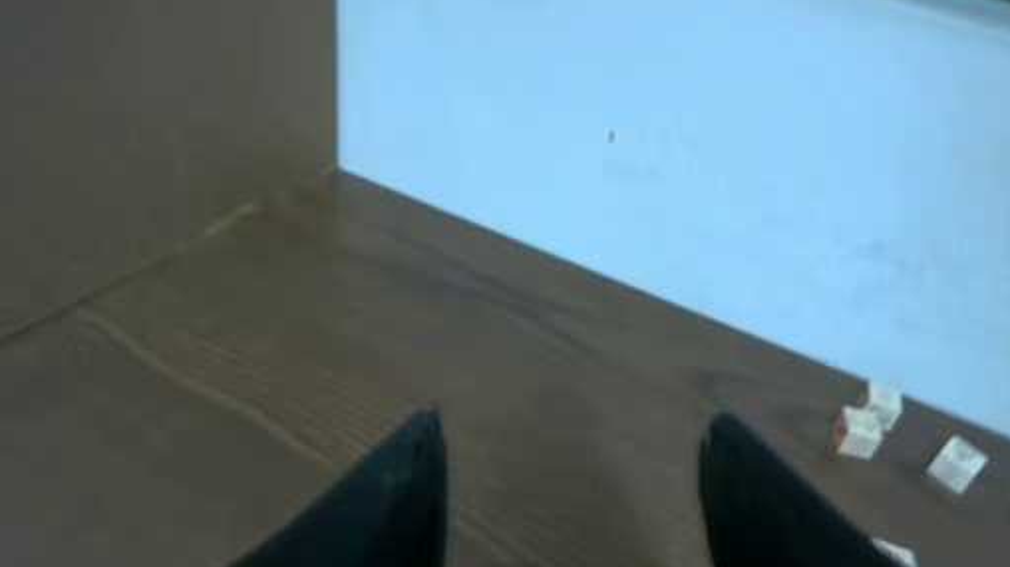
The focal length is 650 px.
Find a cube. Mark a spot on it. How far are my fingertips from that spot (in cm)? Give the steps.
Where the fingertips would meet: at (570, 445), depth ~ 9.5 cm
Cube: at (957, 464), depth ~ 55.1 cm
Ahead = object depth - fingertip depth = 55.1 - 9.5 = 45.6 cm
Right of the fingertips ~ 32.8 cm
Down from the fingertips ~ 18.0 cm
Distance = sqrt(ahead**2 + right**2 + down**2) = sqrt(45.6**2 + 32.8**2 + 18.0**2) = 59.0 cm
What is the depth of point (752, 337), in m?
0.69
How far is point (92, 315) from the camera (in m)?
0.56
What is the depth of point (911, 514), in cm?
52.9
